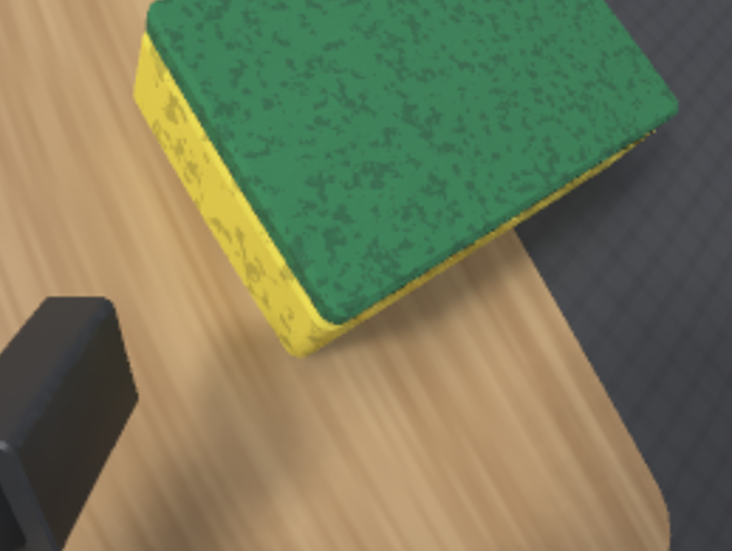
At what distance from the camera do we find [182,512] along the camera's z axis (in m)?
0.118

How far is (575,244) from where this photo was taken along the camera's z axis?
0.162 meters

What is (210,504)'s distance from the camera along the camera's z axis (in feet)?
0.393

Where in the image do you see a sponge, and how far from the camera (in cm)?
(388, 105), 12.3 cm

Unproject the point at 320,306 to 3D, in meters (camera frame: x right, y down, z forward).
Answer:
(-0.006, 0.004, 0.111)

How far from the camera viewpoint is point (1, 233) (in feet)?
0.400

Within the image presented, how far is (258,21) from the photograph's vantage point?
0.120 m

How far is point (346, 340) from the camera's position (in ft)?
0.450

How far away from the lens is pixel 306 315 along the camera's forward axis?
4.58 inches

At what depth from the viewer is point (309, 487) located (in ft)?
0.414

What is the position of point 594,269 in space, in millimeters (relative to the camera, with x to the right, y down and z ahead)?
(49, -1, 161)
